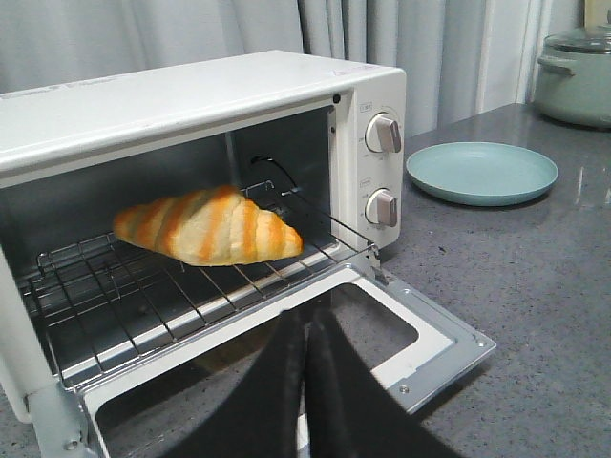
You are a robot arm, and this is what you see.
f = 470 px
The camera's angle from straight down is 61°.
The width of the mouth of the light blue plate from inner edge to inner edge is 7.4 inches.
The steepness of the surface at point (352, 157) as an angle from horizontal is 87°.
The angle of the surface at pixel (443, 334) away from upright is 87°.
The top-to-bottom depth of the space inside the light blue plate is 0.7 inches.
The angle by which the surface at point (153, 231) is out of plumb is 29°.
